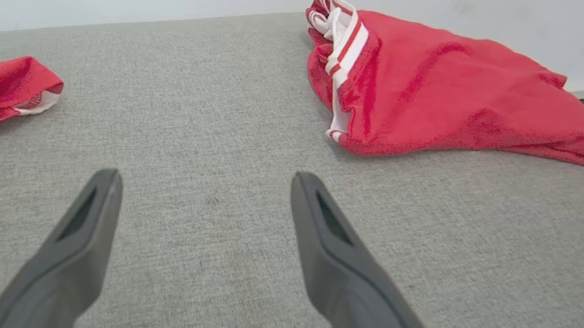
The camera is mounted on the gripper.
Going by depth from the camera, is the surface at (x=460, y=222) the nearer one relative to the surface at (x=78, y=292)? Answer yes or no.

No

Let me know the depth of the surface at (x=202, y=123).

About 0.271 meters from the camera.

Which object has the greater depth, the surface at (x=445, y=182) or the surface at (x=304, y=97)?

The surface at (x=304, y=97) is further.

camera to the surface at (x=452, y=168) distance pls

About 0.280 meters.

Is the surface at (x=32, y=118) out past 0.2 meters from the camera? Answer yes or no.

Yes

